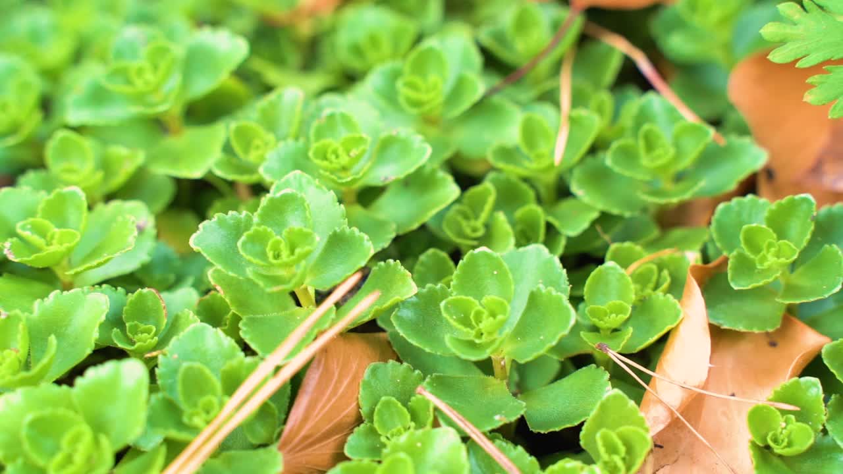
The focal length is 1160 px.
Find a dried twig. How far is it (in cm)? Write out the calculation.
Position in the image: (647, 70)
Endpoints: (587, 21), (724, 143)
Size in the image = sqrt((724 - 587)^2 + (143 - 21)^2) = 183 px
Actual size: about 4.3 cm
Depth = focal length * actual size / size in the image = 1160 * 4.3 / 183 = 27.3 cm
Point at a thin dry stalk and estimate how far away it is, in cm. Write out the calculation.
Position in the image: (698, 390)
Endpoints: (597, 347), (799, 410)
Size in the image = sqrt((799 - 597)^2 + (410 - 347)^2) = 212 px
Actual size: about 3.5 cm
Depth = focal length * actual size / size in the image = 1160 * 3.5 / 212 = 19.2 cm
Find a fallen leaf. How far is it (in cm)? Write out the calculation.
Position in the image: (683, 353)
Endpoints: (658, 432), (711, 263)
Size in the image = sqrt((711 - 658)^2 + (432 - 263)^2) = 177 px
Actual size: about 3.1 cm
Depth = focal length * actual size / size in the image = 1160 * 3.1 / 177 = 20.3 cm
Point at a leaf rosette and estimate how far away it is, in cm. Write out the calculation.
Position in the image: (491, 307)
Endpoints: (395, 327), (568, 291)
Size in the image = sqrt((568 - 395)^2 + (327 - 291)^2) = 177 px
Actual size: about 3.0 cm
Depth = focal length * actual size / size in the image = 1160 * 3.0 / 177 = 19.7 cm
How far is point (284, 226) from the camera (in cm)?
19.6
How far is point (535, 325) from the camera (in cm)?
19.6
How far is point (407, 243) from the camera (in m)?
0.234
